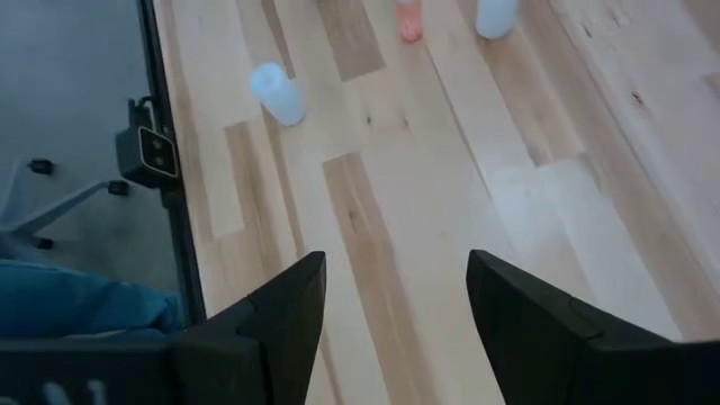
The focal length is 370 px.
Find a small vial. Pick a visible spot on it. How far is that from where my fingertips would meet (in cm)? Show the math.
Where the fingertips would meet: pixel (398, 267), depth ≈ 10.9 cm
Small vial: pixel (276, 90), depth ≈ 30.9 cm
Ahead = object depth - fingertip depth = 30.9 - 10.9 = 20.0 cm
Right of the fingertips ≈ -8.4 cm
Down from the fingertips ≈ -11.6 cm
Total distance = sqrt(ahead^2 + right^2 + down^2) = sqrt(20.0^2 + (-8.4)^2 + (-11.6)^2) = 24.6 cm
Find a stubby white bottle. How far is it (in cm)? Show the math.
Position in the image: (496, 17)
Edge pixels: (476, 19), (515, 19)
Span in the image = 515 - 476 = 39 px
Actual span ≈ 3.4 cm
Distance = focal length * actual span / span in the image = 370 * 3.4 / 39 = 32.3 cm
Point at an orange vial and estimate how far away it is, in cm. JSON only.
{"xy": [413, 26], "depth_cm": 34.3}
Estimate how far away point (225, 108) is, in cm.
38.3
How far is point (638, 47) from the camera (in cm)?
31.7
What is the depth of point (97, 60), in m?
1.473
